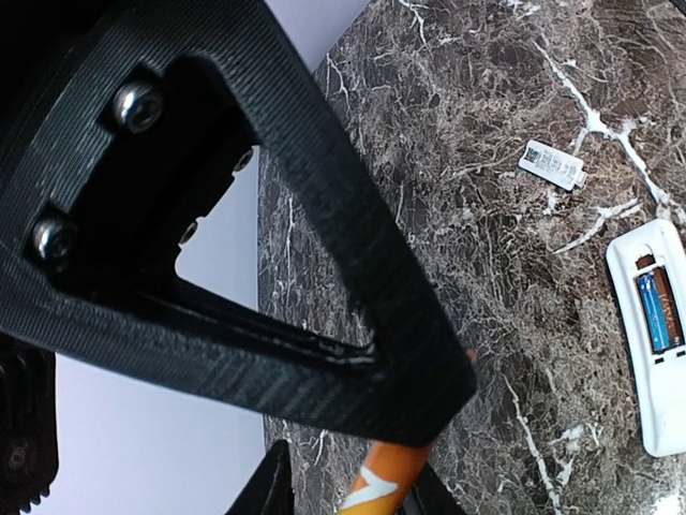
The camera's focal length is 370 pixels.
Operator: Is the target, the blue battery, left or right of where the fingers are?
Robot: Right
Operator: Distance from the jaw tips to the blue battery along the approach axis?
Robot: About 2.9 in
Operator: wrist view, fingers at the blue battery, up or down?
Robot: Up
